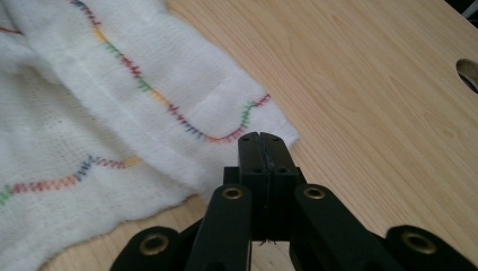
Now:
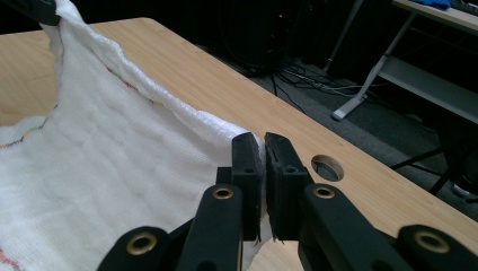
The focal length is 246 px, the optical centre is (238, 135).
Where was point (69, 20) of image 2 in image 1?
out of view
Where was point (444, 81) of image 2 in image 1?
out of view
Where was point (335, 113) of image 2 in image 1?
hidden
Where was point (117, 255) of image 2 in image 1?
on the gripper
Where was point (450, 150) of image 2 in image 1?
out of view
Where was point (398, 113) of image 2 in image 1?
out of view
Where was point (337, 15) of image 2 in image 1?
out of view
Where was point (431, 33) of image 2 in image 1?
out of view
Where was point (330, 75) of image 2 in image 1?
out of view
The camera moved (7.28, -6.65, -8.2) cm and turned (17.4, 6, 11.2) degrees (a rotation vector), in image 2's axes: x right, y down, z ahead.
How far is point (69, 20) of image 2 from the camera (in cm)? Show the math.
Same point in image 1: out of view, so can't triangulate
Estimated depth ≈ 19.2 cm
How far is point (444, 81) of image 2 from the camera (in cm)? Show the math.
Same point in image 1: out of view, so can't triangulate
Estimated depth ≈ 168.3 cm
